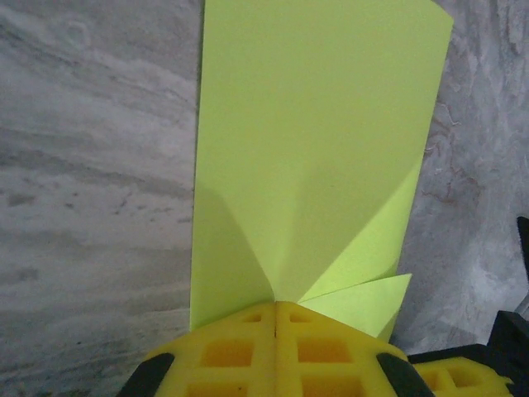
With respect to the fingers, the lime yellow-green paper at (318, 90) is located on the right.
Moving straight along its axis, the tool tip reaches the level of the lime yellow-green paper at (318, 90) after 1.7 cm.
